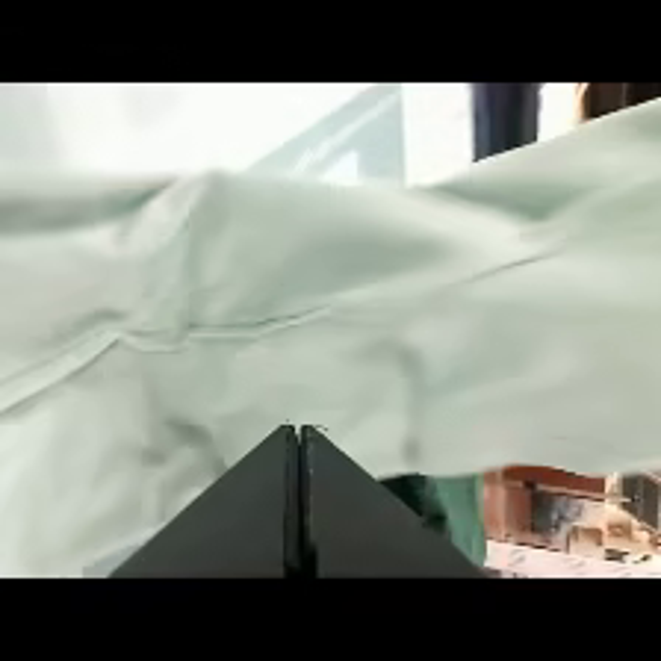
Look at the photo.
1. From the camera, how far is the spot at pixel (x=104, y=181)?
0.27m.
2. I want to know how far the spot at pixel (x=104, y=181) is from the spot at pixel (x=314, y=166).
0.19m.
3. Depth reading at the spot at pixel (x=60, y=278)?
0.26m.
